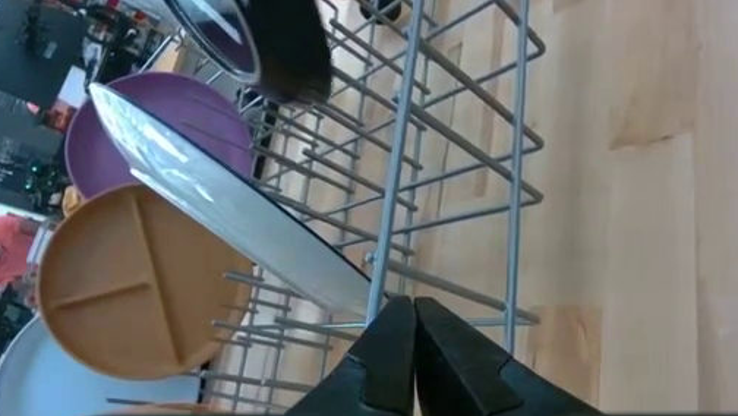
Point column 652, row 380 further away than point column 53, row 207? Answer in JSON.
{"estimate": false}
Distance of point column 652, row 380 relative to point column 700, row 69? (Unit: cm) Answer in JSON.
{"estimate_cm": 16.6}
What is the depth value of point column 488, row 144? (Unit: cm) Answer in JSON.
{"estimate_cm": 36.0}
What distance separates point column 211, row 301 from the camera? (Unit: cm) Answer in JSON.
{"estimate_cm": 45.6}
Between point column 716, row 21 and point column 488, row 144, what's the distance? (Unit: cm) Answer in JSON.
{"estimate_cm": 15.0}
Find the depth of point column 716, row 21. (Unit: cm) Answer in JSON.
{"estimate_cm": 26.0}
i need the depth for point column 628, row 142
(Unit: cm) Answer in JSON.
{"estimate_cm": 27.4}
